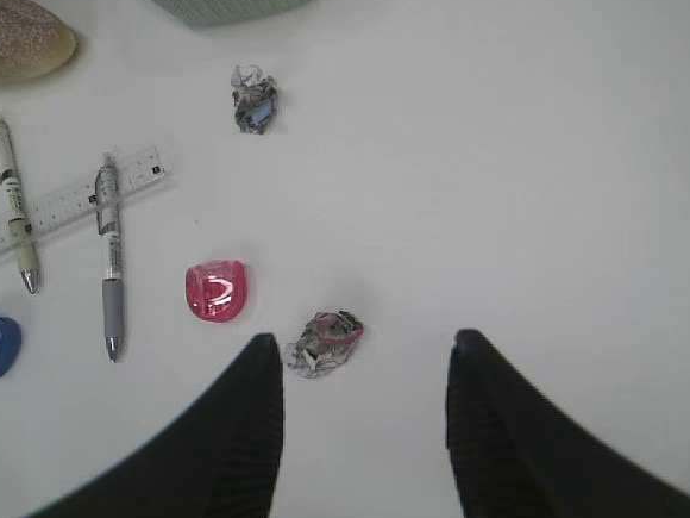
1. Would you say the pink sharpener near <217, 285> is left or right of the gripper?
Left
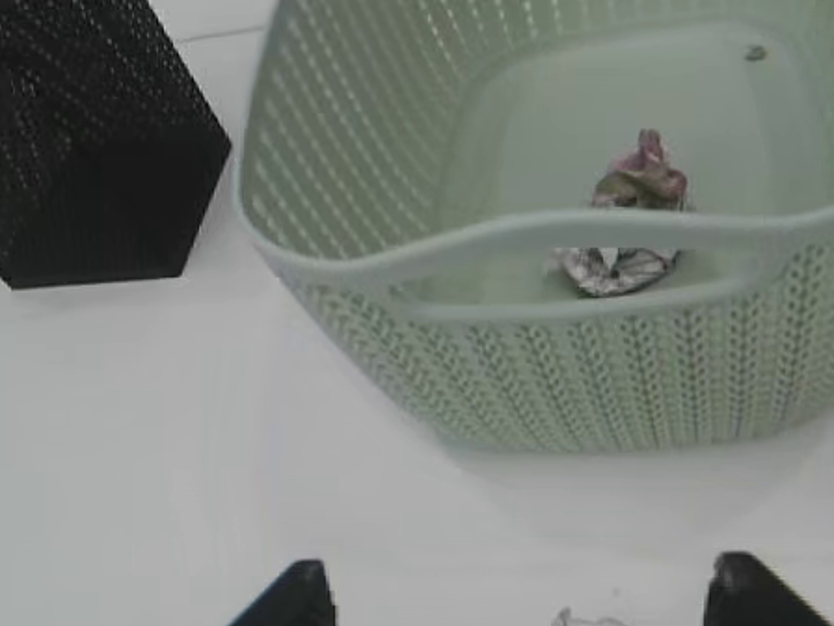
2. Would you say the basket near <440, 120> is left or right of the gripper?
Left
